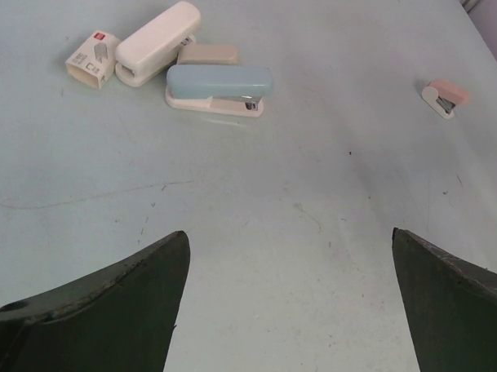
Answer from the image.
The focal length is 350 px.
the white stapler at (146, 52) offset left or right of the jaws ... Left 13.7 cm.
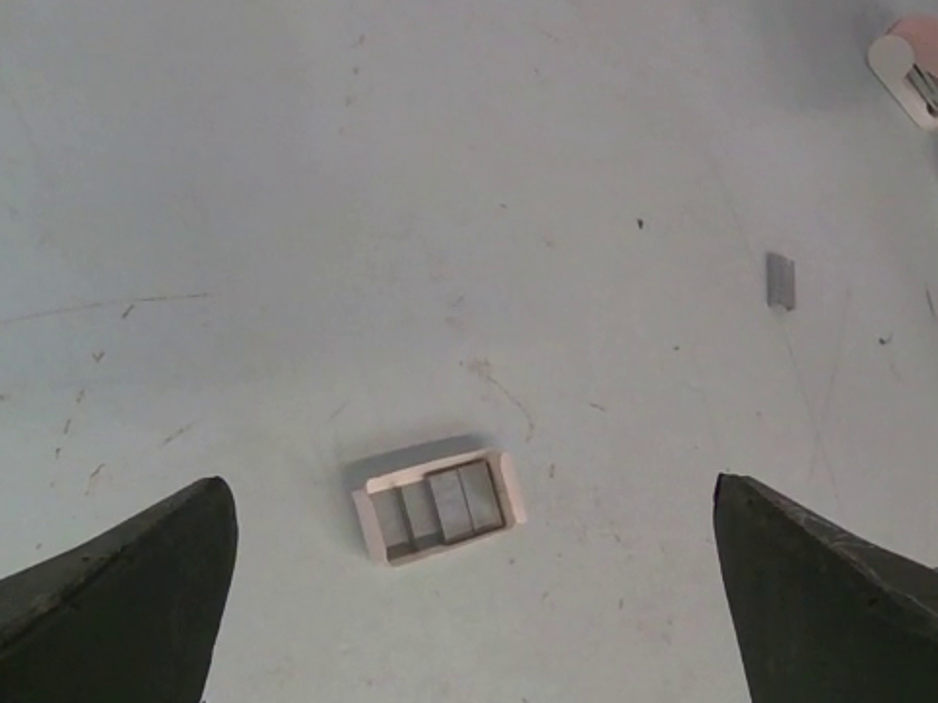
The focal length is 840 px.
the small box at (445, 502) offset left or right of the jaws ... Left 1.2 cm.
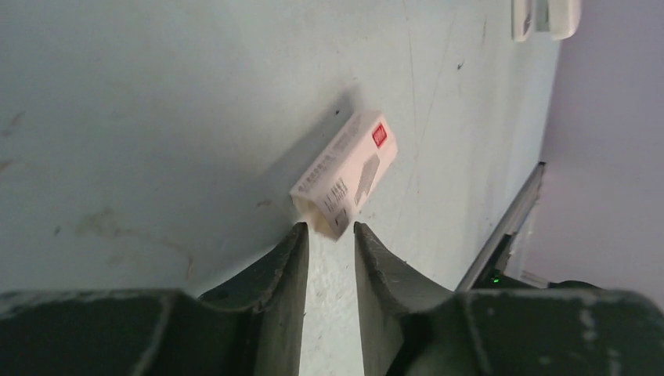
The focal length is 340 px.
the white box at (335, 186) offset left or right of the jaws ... Right 0.2 cm.
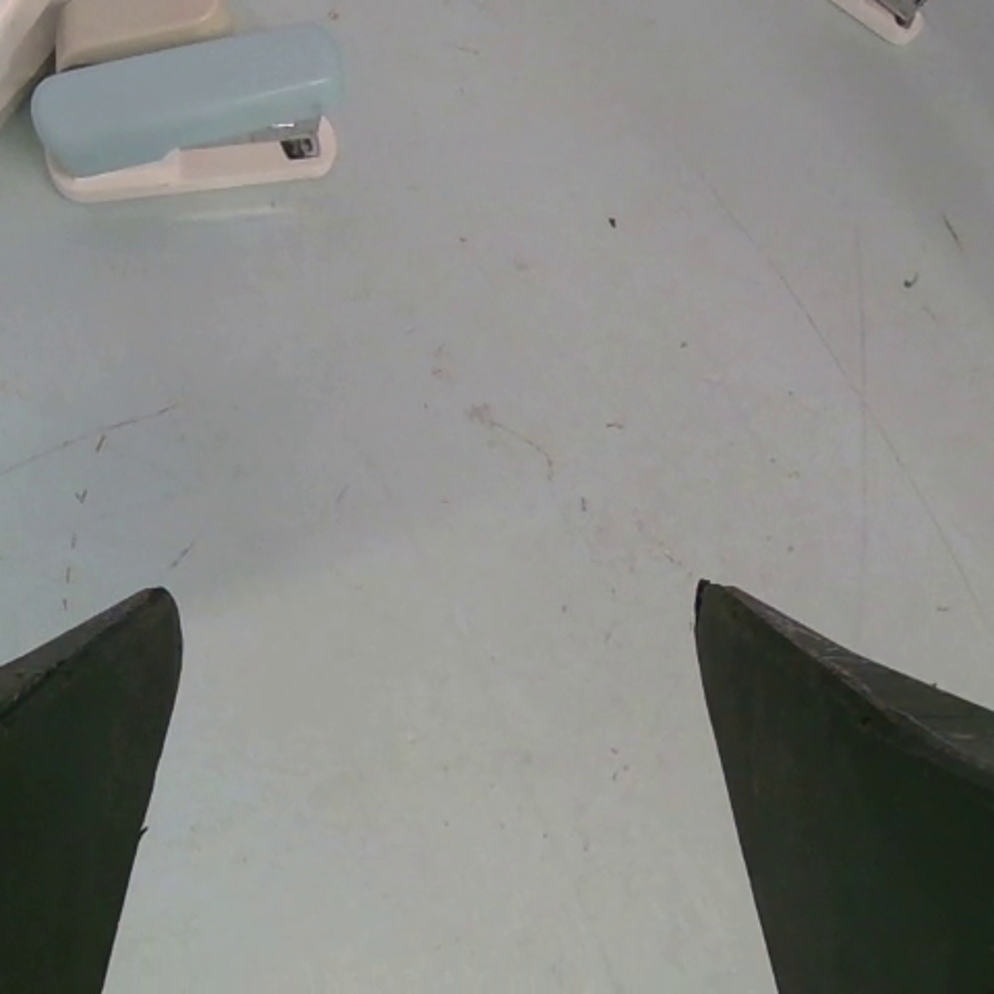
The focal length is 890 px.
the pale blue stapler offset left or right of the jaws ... Left 8.4 cm.
